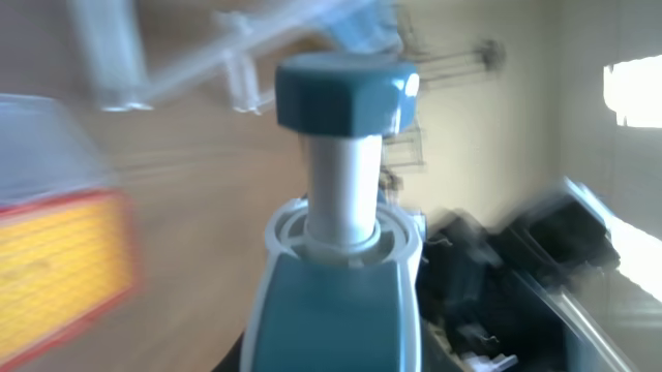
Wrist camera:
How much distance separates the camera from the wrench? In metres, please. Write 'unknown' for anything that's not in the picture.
unknown
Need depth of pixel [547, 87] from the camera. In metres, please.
~3.11 m
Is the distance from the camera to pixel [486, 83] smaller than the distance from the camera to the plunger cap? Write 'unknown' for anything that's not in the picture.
Nope
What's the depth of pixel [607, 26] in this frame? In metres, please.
~2.65 m
